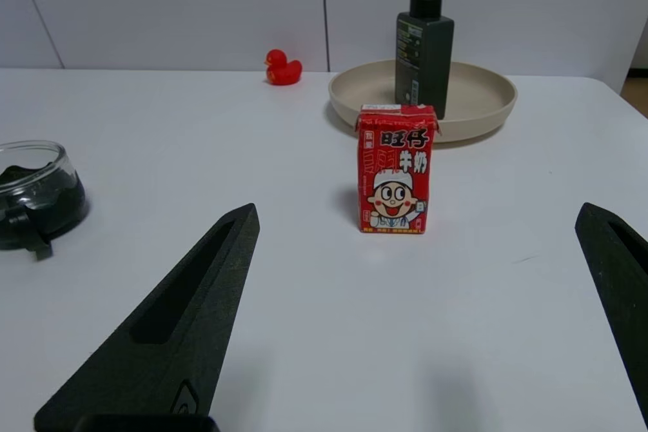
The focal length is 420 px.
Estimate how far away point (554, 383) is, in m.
0.220
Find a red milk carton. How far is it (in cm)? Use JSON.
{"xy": [394, 169], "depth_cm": 28.5}
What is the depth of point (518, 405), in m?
0.210
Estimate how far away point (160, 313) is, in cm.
8.5
